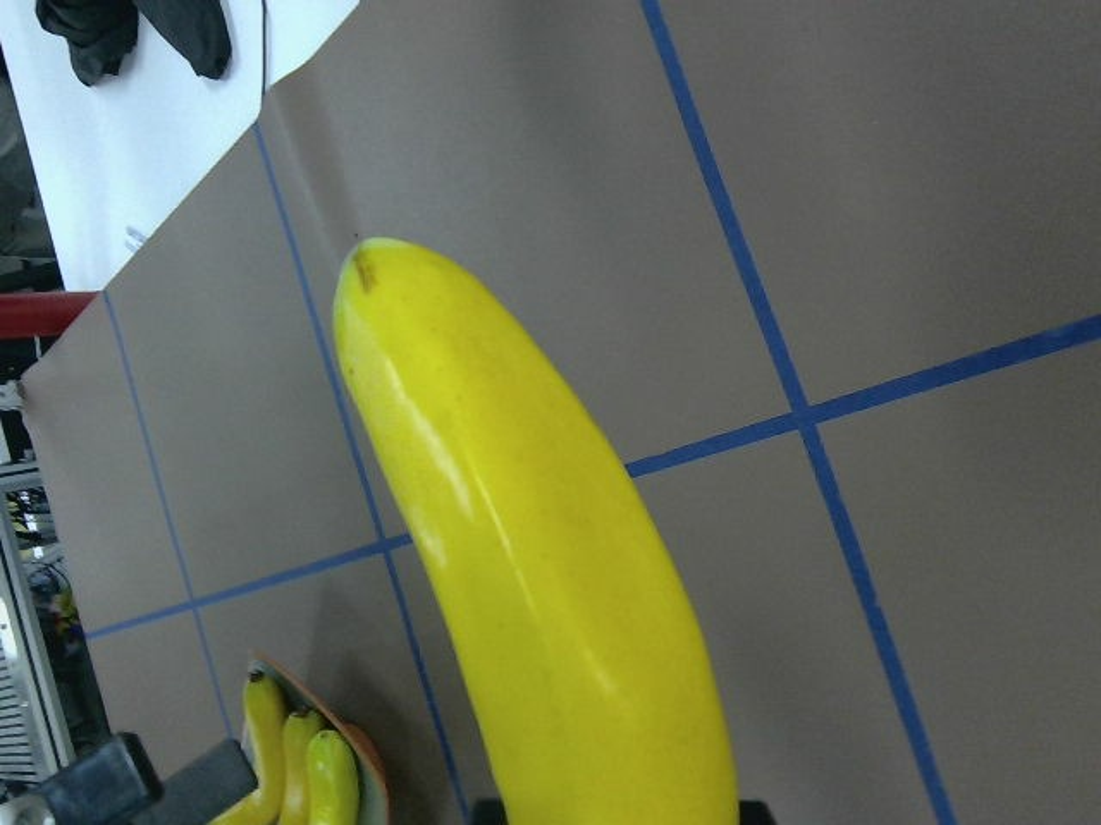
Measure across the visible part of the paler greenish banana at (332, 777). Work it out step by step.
Actual size ≈ 4.1 cm
Edge pixels: (308, 777), (356, 777)
Size in pixels = 356 - 308 = 48 px
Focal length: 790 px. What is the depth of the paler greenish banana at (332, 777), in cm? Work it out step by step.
Distance = focal length * actual size / size in pixels = 790 * 4.1 / 48 = 67.5 cm
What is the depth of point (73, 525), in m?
1.181
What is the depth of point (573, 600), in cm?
13.3
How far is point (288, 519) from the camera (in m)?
0.787
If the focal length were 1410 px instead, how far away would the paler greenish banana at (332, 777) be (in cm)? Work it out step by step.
Distance = focal length * actual size / size in pixels = 1410 * 4.1 / 48 = 120.4 cm
